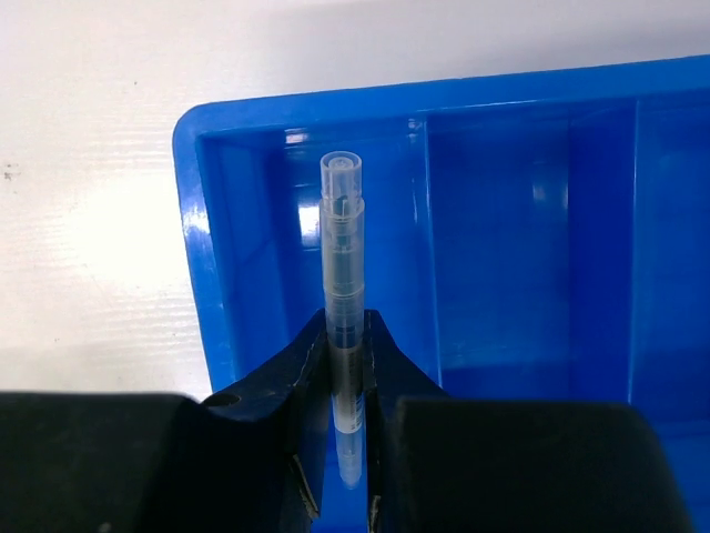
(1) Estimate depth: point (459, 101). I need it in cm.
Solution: 15.0 cm
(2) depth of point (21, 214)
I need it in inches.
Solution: 9.4 in
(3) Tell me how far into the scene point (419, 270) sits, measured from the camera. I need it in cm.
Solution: 24.1 cm
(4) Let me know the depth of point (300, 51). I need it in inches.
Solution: 8.8 in
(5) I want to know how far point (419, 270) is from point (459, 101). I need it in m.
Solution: 0.109 m
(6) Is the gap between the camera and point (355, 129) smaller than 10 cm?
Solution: No
